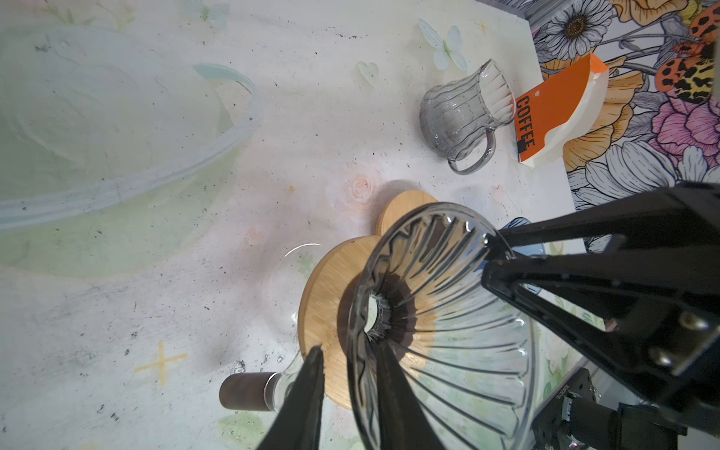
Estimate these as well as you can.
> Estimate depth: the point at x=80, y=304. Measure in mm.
roughly 186 millimeters
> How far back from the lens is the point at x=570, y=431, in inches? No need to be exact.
roughly 17 inches
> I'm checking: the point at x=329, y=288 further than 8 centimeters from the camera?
yes
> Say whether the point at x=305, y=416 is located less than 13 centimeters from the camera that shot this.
yes
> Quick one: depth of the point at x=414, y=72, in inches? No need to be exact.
roughly 16 inches
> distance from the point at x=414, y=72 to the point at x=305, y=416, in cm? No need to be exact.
roughly 43 centimeters
